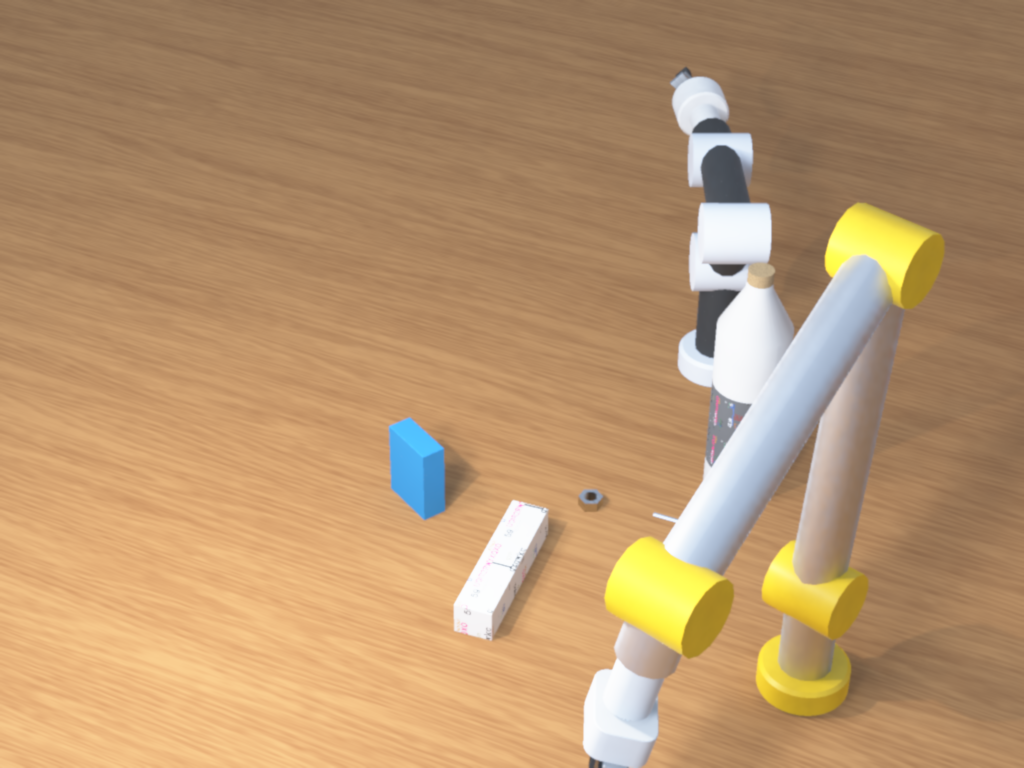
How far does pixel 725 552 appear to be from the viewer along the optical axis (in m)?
1.675

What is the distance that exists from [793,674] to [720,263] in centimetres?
54.6

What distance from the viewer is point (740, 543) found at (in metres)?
1.691

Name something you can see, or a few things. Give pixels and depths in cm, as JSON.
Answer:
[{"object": "box", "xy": [417, 468], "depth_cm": 229.3}]

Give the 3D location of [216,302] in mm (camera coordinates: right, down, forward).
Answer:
(-405, -112, 2687)

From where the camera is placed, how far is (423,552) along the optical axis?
7.493 feet

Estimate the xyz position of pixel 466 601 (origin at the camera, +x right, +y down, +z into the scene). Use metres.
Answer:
(-0.050, 0.239, 2.160)

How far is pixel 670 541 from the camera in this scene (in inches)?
66.12

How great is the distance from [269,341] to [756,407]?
3.396 feet

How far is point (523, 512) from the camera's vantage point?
228.0 cm

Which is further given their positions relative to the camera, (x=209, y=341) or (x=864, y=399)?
(x=209, y=341)

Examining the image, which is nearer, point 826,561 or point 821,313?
point 821,313

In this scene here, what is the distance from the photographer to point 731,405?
7.459ft

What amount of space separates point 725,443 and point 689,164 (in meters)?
0.544

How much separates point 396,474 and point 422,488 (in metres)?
0.059

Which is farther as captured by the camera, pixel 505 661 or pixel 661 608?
pixel 505 661

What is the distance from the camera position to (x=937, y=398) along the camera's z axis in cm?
253.1

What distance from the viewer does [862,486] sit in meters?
1.942
